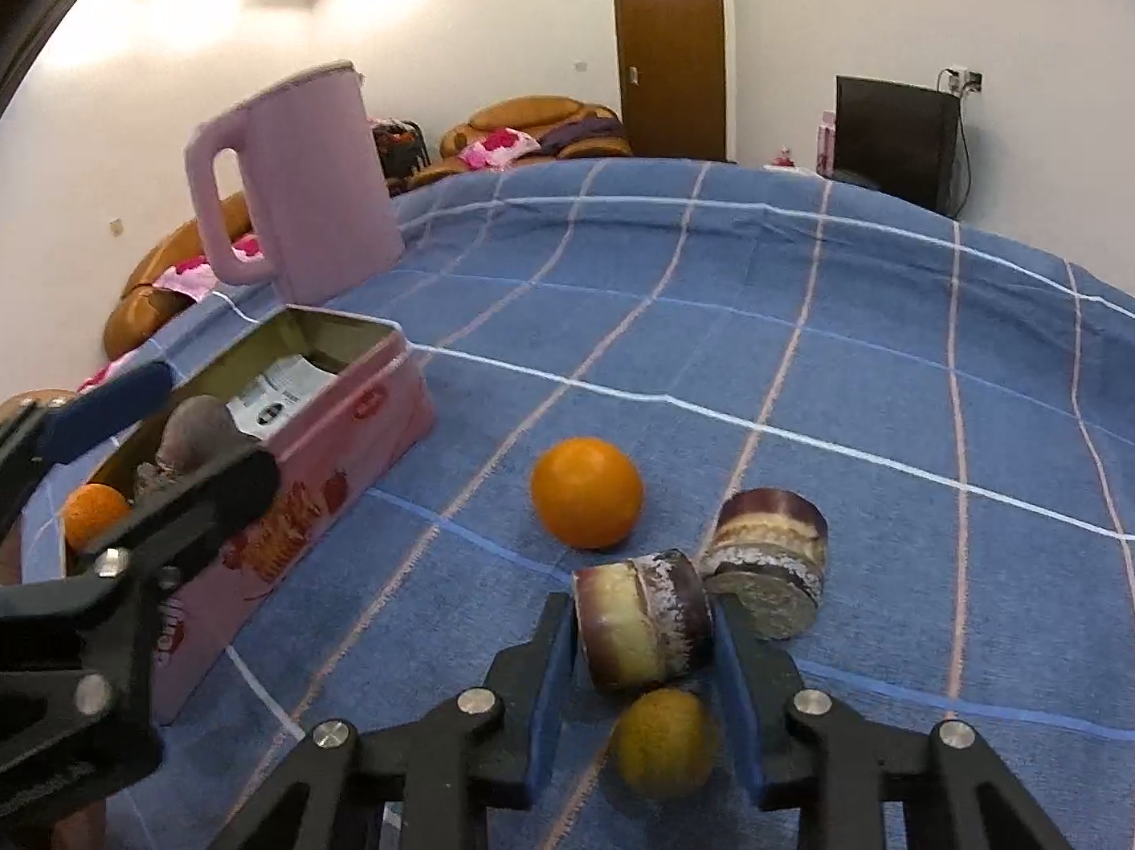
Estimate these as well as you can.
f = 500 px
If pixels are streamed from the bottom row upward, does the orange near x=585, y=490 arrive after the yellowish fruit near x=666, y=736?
yes
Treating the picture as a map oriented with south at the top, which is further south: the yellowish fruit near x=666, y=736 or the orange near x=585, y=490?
the orange
